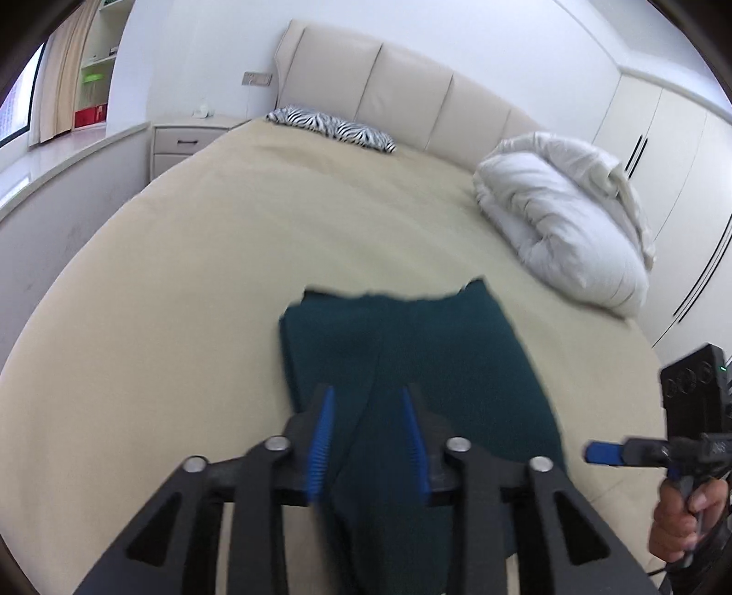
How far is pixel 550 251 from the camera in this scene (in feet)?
1.79

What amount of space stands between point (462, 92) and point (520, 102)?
505 millimetres

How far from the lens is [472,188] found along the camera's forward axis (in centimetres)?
117.2

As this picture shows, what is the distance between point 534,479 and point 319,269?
0.29 m

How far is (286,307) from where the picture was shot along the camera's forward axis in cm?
25.3

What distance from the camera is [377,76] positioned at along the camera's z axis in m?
1.18

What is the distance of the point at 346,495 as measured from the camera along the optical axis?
142mm

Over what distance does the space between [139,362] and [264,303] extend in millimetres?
125

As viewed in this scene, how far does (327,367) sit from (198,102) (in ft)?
6.12

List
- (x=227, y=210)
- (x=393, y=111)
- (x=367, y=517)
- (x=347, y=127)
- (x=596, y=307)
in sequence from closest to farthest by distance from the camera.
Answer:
(x=367, y=517)
(x=227, y=210)
(x=596, y=307)
(x=347, y=127)
(x=393, y=111)

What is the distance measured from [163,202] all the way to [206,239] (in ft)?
0.45

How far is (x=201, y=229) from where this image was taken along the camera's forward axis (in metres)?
0.30

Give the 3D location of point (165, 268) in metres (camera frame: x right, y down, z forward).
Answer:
(-0.203, -0.033, 0.233)

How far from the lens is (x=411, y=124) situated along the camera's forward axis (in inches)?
52.94

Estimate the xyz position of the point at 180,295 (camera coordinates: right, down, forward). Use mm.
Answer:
(-168, -5, 217)

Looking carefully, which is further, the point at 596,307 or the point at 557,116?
the point at 557,116

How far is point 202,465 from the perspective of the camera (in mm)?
60

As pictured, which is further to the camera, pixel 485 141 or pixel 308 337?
pixel 485 141

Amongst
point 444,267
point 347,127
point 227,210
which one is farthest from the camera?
point 347,127

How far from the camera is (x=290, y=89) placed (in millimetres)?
1204

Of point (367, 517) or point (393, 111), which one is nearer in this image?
point (367, 517)

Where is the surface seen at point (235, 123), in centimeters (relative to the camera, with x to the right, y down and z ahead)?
(-69.6, -95.4, 120.1)

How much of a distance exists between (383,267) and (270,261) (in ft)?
0.47
